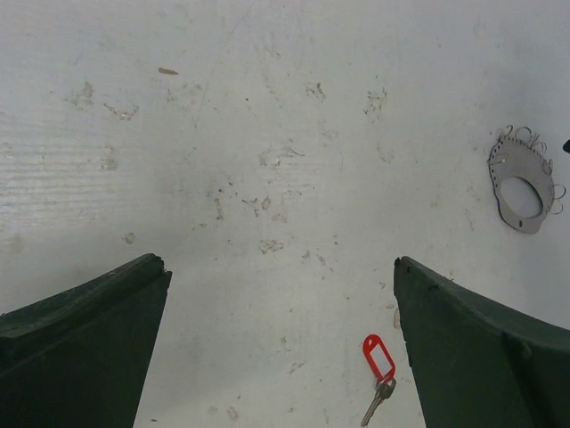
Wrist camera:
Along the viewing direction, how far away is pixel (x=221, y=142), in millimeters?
approx. 273 millimeters
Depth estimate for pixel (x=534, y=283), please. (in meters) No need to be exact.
approx. 0.53 meters
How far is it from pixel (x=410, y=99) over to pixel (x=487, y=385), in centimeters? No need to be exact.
approx. 36 centimeters
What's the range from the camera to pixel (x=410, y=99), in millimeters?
approx. 386 millimeters
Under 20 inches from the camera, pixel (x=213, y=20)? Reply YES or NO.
YES
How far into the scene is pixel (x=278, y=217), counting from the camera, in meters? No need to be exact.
approx. 0.30 meters
